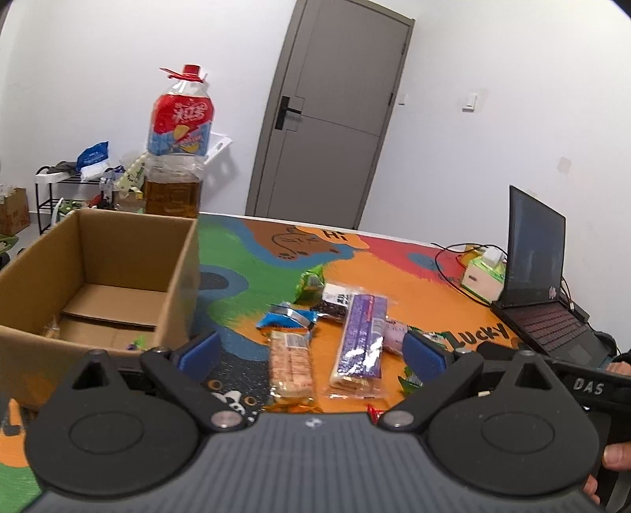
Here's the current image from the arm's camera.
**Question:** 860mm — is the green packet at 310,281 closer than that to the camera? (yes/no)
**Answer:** Yes

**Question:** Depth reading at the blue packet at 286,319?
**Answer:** About 303mm.

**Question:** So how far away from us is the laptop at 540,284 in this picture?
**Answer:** About 530mm.

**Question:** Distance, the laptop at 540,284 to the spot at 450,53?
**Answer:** Looks like 1459mm.

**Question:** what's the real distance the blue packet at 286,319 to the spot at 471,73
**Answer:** Straight line: 1540mm.

